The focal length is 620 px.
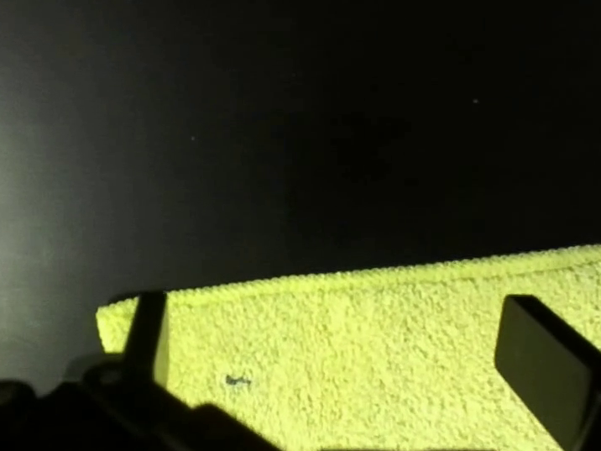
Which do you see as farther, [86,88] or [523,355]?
[86,88]

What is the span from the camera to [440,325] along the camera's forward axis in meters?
0.222

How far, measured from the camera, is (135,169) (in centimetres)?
20.3

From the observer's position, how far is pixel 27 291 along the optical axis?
0.707 feet

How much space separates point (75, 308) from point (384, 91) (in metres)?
0.132

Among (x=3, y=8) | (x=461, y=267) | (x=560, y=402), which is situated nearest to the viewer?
(x=560, y=402)

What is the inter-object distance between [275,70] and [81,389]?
0.396 feet

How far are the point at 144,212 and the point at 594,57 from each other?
0.484 ft

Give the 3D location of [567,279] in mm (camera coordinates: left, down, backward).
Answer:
(-87, 18, -218)

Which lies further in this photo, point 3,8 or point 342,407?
point 342,407

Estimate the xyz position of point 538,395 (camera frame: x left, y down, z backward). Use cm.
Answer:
(-5.3, 3.9, -14.9)

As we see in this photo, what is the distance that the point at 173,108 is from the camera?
0.198 m

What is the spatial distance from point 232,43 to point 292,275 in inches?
3.17

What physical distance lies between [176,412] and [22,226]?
14.0cm

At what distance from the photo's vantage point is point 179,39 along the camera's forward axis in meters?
0.191

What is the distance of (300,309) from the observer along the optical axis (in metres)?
0.219

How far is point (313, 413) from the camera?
233 millimetres

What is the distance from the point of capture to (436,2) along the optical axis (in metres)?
0.189

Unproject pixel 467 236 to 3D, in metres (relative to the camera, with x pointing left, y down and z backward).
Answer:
(-0.054, 0.004, -0.212)

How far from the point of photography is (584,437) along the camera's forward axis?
98mm

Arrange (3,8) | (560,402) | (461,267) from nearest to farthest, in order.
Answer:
(560,402)
(3,8)
(461,267)

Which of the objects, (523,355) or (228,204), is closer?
(523,355)

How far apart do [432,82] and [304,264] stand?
72 millimetres
